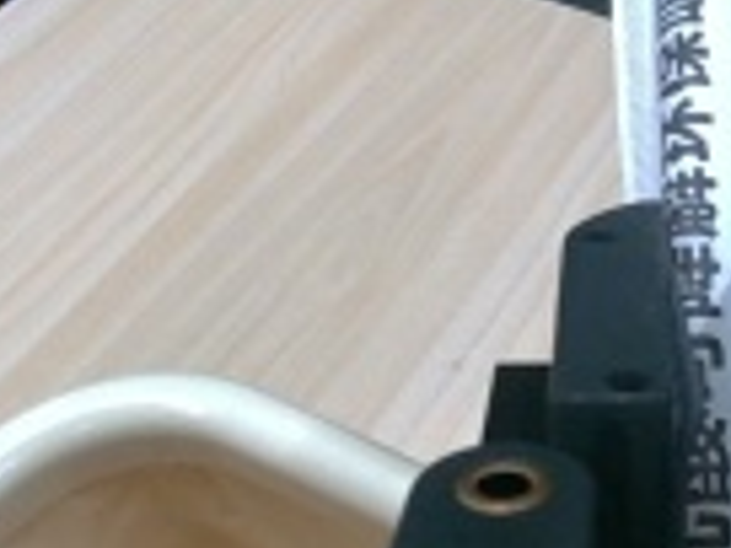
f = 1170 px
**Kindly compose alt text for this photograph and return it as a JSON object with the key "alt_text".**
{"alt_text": "Close-up of a wood-grain surface with a curved white form, black mechanical parts and a white item bearing Chinese characters."}

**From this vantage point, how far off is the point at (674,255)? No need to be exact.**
9 cm

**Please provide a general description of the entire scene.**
The photograph is a blurry close-up of a light surface with a diagonal wood-grain pattern. A smooth, curved white form enters from the lower left, and black mechanical parts occupy the lower right. Along the right edge is a white item printed with dark Chinese characters.

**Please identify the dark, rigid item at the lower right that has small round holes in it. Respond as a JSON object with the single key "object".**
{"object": "part of a robot gripper"}

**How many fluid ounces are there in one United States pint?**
One United States pint contains 16 United States fluid ounces.

